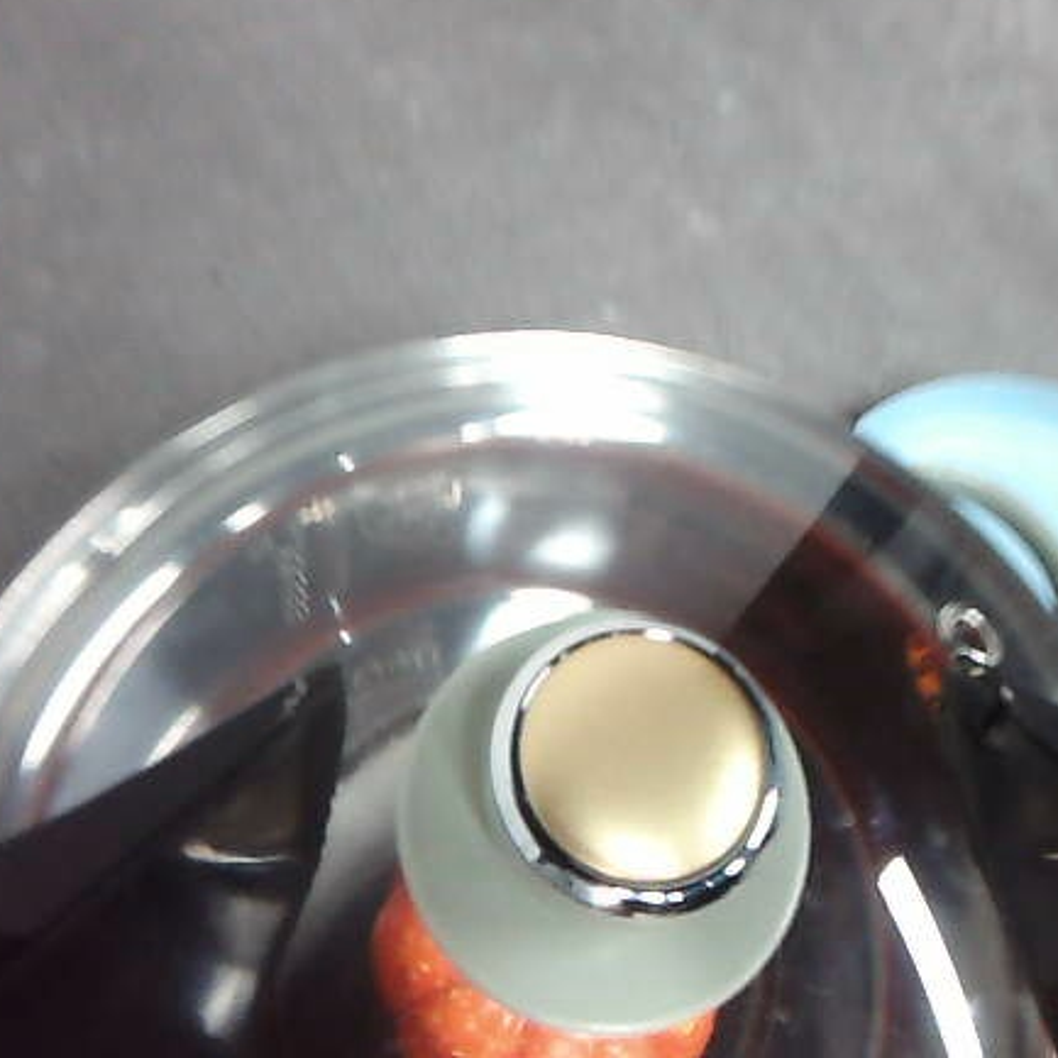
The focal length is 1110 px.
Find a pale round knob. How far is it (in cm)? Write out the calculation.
Pixel: (641, 739)
Edge pixels: (516, 757), (770, 757)
Size in the image = 770 - 516 = 254 px
Physical size: about 4.0 cm
Depth = focal length * physical size / size in the image = 1110 * 4.0 / 254 = 17.5 cm
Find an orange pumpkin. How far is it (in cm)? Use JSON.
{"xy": [445, 1020], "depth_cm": 23.6}
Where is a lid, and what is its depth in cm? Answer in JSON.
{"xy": [472, 519], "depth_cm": 28.6}
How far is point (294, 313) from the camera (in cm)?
42.9
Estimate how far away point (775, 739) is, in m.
0.178
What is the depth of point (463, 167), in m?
0.487
